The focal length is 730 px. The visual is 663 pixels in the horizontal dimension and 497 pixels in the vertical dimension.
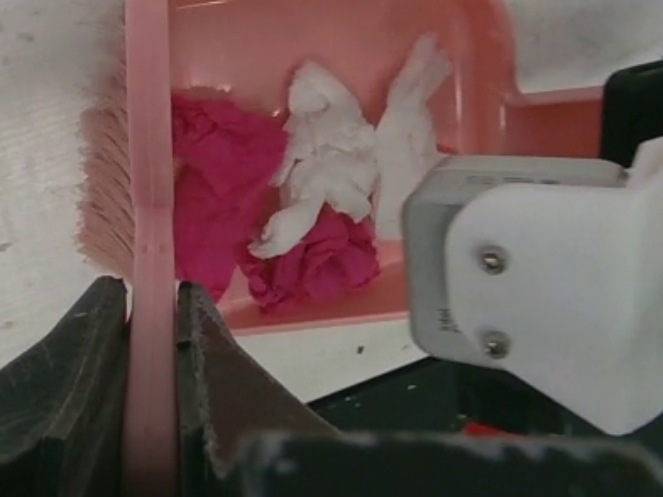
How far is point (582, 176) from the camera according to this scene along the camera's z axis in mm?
155

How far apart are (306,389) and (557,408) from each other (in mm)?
201

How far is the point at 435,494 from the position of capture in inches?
1.30

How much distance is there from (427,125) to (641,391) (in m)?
0.158

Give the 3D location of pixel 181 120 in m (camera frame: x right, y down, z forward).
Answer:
(-0.055, -0.046, 0.259)

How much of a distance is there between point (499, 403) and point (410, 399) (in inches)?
8.51

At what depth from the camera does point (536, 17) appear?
0.317m

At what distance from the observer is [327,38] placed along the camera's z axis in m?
0.278

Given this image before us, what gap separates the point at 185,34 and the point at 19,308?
127 mm

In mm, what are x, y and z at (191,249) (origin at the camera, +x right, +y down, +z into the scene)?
(-54, 0, 279)

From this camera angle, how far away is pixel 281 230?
0.284 m

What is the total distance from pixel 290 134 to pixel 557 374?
152 millimetres

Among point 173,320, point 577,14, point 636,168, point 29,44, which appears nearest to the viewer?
point 173,320

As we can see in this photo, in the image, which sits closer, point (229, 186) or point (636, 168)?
point (636, 168)

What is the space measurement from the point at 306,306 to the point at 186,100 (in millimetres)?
98

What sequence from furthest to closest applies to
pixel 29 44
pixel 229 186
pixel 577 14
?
pixel 577 14 → pixel 229 186 → pixel 29 44

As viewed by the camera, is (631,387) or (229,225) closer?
(631,387)

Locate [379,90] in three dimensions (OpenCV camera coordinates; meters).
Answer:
(0.017, -0.062, 0.291)

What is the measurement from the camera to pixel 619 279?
0.146m

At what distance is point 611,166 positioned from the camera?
15.8cm

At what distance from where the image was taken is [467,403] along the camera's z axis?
17.3cm

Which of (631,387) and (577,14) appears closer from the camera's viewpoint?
(631,387)

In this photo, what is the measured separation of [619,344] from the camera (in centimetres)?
15.1
